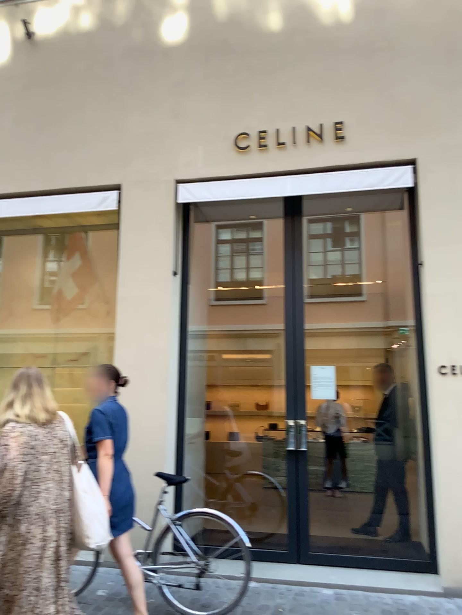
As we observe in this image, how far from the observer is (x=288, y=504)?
4.47 meters

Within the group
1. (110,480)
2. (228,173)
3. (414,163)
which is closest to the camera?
(110,480)

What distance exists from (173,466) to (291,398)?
1204 mm

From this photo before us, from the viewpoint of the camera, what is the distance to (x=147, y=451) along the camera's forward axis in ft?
15.0

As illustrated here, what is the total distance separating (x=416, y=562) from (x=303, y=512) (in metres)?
0.96

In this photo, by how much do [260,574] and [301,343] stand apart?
1.95 meters

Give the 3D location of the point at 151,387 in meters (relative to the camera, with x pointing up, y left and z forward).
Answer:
(-0.73, 0.73, 4.62)

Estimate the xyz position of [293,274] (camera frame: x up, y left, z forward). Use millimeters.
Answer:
(299, -577, 4797)

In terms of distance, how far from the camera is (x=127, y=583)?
3188mm

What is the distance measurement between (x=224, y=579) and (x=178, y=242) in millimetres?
2936

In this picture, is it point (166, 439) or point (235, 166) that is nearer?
point (166, 439)

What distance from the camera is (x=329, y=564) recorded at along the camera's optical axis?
4.22 metres

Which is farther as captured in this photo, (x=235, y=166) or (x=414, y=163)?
(x=235, y=166)

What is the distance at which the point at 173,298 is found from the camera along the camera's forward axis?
4.77 metres

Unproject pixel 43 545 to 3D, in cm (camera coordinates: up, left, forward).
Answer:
(-115, 90, 245)

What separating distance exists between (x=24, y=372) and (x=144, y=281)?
224 cm

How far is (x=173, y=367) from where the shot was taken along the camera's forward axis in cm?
464

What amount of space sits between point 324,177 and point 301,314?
1267 millimetres

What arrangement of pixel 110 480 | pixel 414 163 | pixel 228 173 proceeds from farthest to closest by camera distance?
pixel 228 173
pixel 414 163
pixel 110 480

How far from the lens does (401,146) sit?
4719 millimetres

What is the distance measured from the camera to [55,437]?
2598 mm

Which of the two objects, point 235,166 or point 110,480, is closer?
point 110,480

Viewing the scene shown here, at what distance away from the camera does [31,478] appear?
8.07ft
